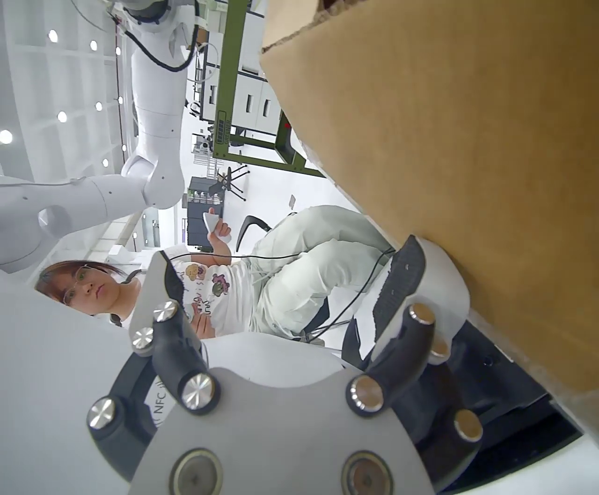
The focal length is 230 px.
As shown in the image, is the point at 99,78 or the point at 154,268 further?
the point at 99,78

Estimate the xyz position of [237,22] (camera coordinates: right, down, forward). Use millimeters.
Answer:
(-148, -605, 599)

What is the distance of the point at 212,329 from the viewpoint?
2.365 feet

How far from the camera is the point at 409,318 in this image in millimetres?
70

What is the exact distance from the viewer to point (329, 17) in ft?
0.268

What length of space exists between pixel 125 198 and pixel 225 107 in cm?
46.1

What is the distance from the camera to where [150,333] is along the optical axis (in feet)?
0.256

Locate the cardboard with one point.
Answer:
(444, 139)

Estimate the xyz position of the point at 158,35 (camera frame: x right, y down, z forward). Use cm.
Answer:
(-20.0, -30.6, 31.8)

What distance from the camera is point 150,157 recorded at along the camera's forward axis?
0.461 meters

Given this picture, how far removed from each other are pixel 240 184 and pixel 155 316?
427.0 centimetres

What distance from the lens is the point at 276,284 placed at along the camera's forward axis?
2.316 feet

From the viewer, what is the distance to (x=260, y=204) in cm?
303.1

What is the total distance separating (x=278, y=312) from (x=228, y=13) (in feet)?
2.842

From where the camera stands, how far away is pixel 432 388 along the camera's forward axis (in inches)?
2.83

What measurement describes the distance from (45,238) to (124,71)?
7.346 m

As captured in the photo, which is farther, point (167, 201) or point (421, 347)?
point (167, 201)

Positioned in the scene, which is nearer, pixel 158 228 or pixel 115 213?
pixel 115 213
